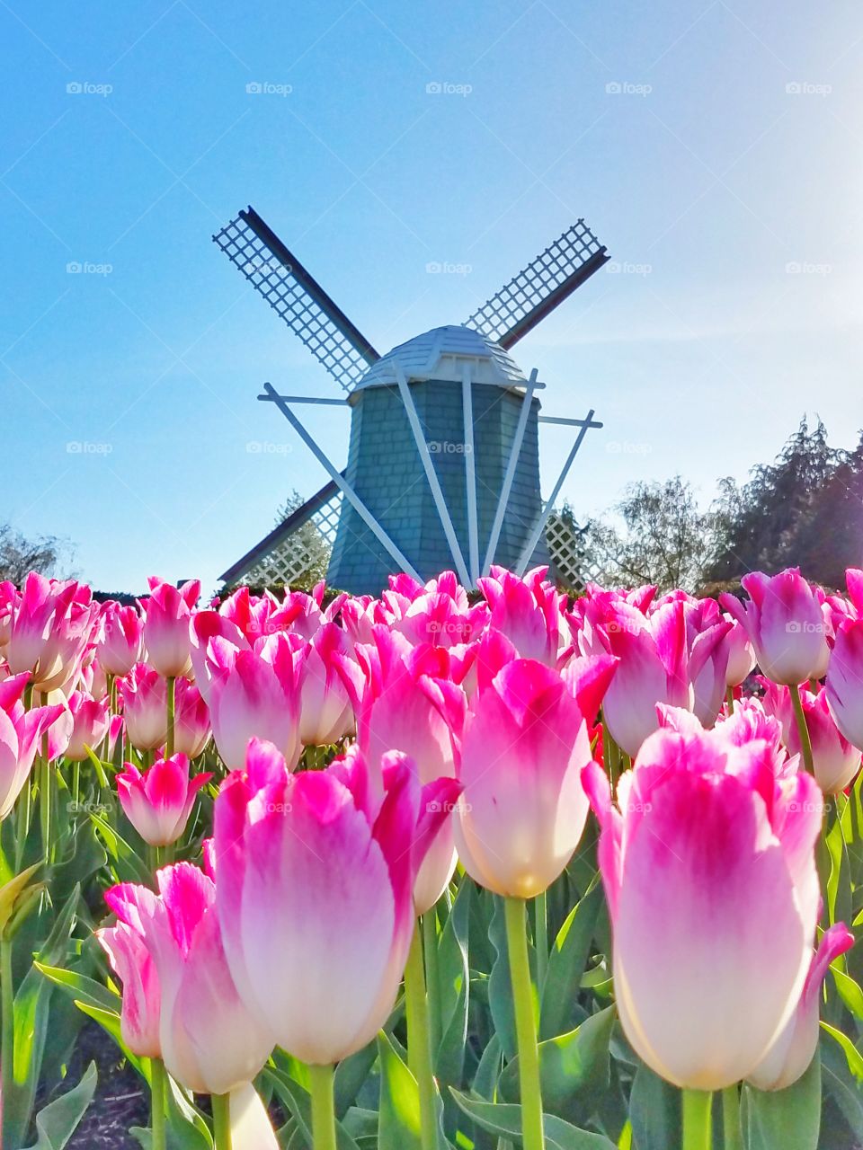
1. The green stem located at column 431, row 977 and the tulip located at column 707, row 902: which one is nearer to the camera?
the tulip
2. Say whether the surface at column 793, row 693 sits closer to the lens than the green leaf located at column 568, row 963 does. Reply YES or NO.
NO
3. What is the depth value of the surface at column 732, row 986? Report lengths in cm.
31.2 centimeters
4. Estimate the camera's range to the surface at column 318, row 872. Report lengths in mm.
320 millimeters
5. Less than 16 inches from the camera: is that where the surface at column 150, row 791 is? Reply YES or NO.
NO
